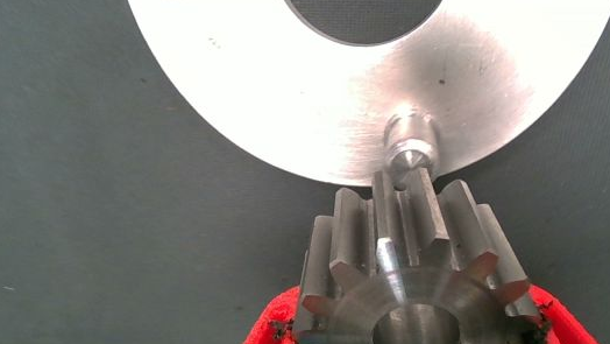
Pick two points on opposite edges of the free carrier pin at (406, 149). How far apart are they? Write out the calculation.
Physical size ~ 1.5 cm
Edges: (383, 152), (436, 147)
Size in the image = sqrt((436 - 383)**2 + (152 - 147)**2) = 53 px
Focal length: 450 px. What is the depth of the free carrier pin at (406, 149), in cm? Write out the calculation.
Depth = focal length * physical size / size in the image = 450 * 1.5 / 53 = 12.7 cm
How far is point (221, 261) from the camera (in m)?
0.18
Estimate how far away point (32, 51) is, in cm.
15.1
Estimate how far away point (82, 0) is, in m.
0.14
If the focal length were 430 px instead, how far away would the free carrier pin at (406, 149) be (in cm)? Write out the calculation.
Depth = focal length * physical size / size in the image = 430 * 1.5 / 53 = 12.2 cm
